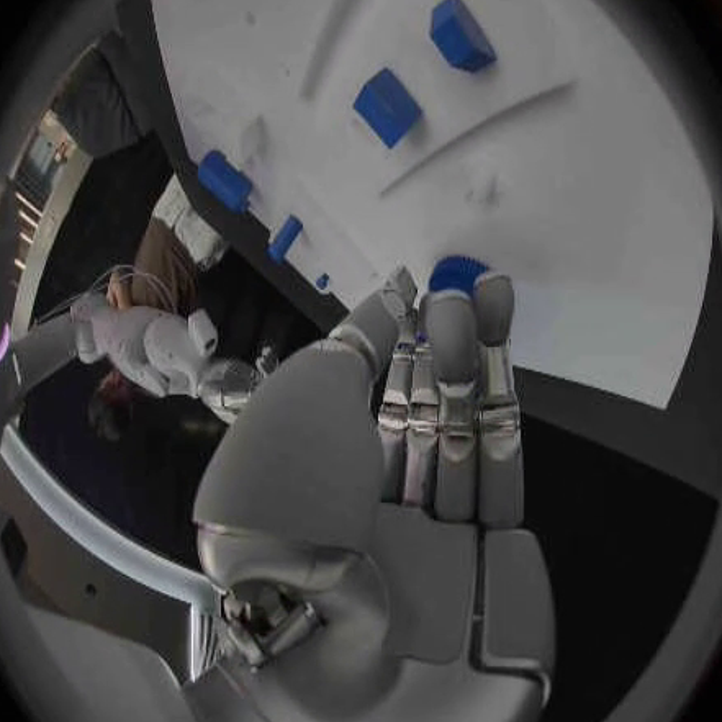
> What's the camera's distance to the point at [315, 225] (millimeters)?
190 millimeters
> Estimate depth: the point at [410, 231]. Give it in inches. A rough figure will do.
6 inches
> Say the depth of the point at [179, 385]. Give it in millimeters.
306 millimeters
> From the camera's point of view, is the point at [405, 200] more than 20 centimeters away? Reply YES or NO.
NO
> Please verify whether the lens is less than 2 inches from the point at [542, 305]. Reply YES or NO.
NO
